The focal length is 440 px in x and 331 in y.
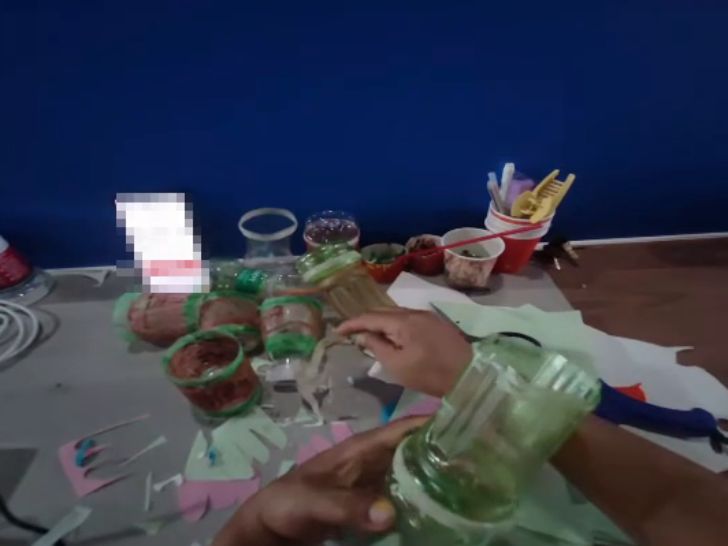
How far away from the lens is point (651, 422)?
38.3 centimetres

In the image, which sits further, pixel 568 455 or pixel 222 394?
pixel 222 394

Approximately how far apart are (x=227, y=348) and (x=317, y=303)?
0.10 m

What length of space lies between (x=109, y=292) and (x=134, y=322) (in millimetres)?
160

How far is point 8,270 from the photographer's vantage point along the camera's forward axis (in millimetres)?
530

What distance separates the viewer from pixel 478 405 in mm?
210

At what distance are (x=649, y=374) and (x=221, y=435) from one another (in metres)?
0.40

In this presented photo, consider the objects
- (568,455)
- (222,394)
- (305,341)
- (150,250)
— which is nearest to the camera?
(568,455)

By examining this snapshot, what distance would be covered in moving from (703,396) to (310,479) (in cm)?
36.7

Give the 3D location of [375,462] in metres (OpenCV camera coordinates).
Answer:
(0.008, 0.148, 0.275)

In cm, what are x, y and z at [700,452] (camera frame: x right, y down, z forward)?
(27.9, 19.6, 37.0)

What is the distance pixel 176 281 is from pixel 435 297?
0.30 metres

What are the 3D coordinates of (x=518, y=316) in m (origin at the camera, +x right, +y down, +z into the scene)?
(0.174, 0.064, 0.492)

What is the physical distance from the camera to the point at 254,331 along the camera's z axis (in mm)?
462

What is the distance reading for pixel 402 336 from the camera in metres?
0.32

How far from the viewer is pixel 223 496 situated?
0.37 meters

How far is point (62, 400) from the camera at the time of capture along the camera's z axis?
1.468 feet

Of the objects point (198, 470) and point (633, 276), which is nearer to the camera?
point (198, 470)

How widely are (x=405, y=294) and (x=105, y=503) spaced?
13.82 inches

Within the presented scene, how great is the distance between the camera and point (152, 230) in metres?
0.50

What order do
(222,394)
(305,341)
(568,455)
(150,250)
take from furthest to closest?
1. (150,250)
2. (305,341)
3. (222,394)
4. (568,455)

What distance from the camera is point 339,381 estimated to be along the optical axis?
44.4 centimetres
